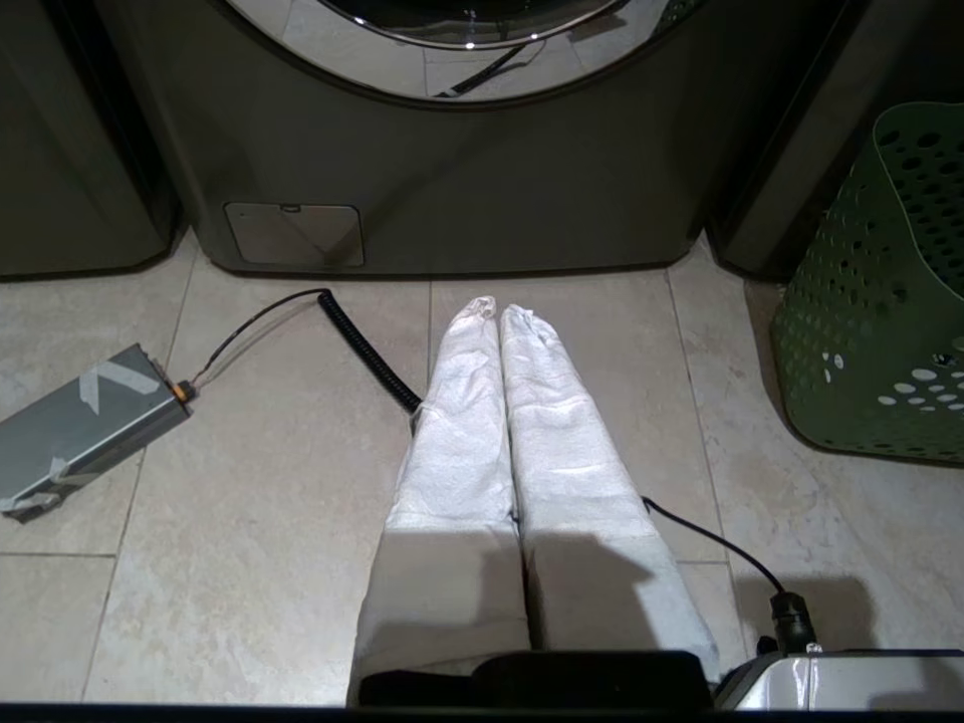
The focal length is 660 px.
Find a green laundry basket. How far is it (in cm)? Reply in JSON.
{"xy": [940, 300], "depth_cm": 52.2}
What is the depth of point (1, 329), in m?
0.849
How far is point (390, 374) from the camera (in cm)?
81.2
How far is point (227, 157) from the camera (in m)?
0.711
